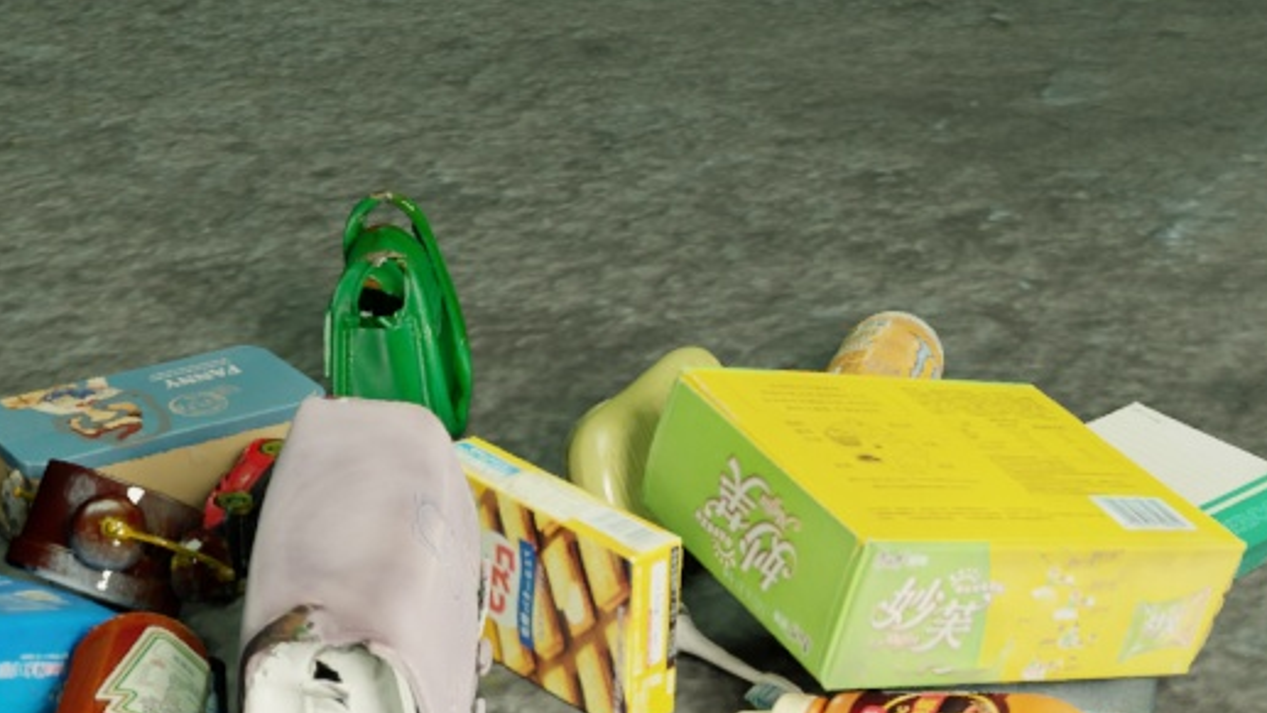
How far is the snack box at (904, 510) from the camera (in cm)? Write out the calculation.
Endpoints: (651, 514), (1244, 544)
Actual span: about 25.6 cm
Apparent span = sqrt((1244 - 651)^2 + (544 - 514)^2) = 594 px
Focal length: about 2250 px
Distance = focal length * actual span / apparent span = 2250 * 25.6 / 594 = 97.0 cm
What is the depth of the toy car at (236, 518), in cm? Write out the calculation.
Endpoints: (273, 437), (233, 582)
Actual span: about 7.2 cm
Apparent span = sqrt((273 - 233)^2 + (582 - 437)^2) = 150 px
Distance = focal length * actual span / apparent span = 2250 * 7.2 / 150 = 108.0 cm
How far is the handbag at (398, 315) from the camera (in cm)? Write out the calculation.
Endpoints: (367, 196), (456, 437)
Actual span: about 13.9 cm
Apparent span = sqrt((456 - 367)^2 + (437 - 196)^2) = 257 px
Distance = focal length * actual span / apparent span = 2250 * 13.9 / 257 = 121.7 cm
